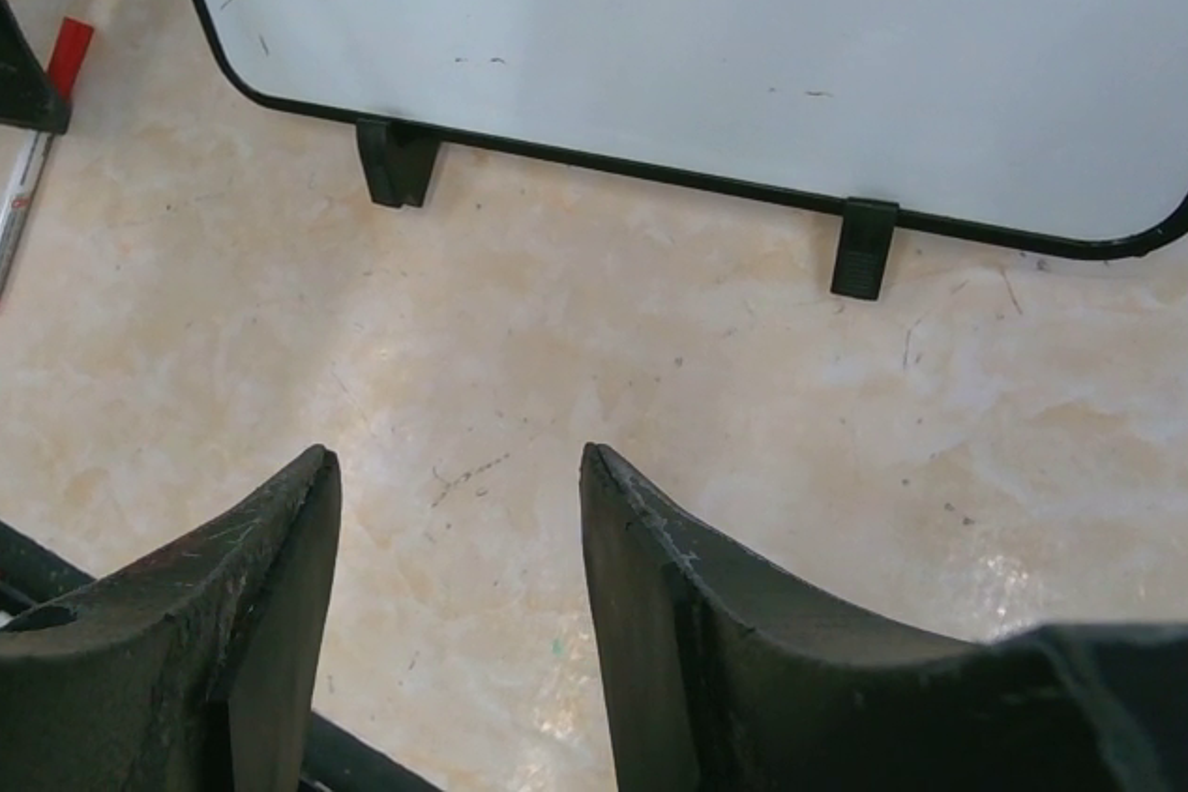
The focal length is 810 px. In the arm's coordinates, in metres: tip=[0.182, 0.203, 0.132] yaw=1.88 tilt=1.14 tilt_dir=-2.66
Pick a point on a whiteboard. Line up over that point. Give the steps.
Whiteboard: pixel (975, 57)
Spot straight below the gripper: (597, 496)
Gap right in the image ≈ 0.104 m
Gap up in the image ≈ 0.090 m
Image right, in the arm's axes = (cos(yaw), sin(yaw)) = (cos(1.88), sin(1.88)) = (-0.304, 0.953)
Image up, in the arm's axes = (-sin(yaw), cos(yaw)) = (-0.953, -0.304)
Move = gap right * image right + gap up * image up = 0.104 * (-0.304, 0.953) + 0.090 * (-0.953, -0.304) = (-0.117, 0.072) m
Goal = tip + move = (0.182, 0.203) + (-0.117, 0.072) = (0.065, 0.275) m
Length of the move = sqrt((-0.117)^2 + 0.072^2) = 0.137 m
Lined up to begin with (within 0.02 m)? 0.137 >= 0.02, so no
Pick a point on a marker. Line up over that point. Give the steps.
Marker: pixel (75, 32)
Spot straight below the gripper: (597, 496)
Gap right in the image ≈ -0.231 m
Gap up in the image ≈ 0.212 m
Image right, in the arm's axes = (cos(yaw), sin(yaw)) = (cos(1.88), sin(1.88)) = (-0.304, 0.953)
Image up, in the arm's axes = (-sin(yaw), cos(yaw)) = (-0.953, -0.304)
Move = gap right * image right + gap up * image up = -0.231 * (-0.304, 0.953) + 0.212 * (-0.953, -0.304) = (-0.132, -0.285) m
Goal = tip + move = (0.182, 0.203) + (-0.132, -0.285) = (0.050, -0.082) m
Length of the move = sqrt((-0.132)^2 + (-0.285)^2) = 0.314 m
Lined up to begin with (within 0.02 m)? 0.314 >= 0.02, so no
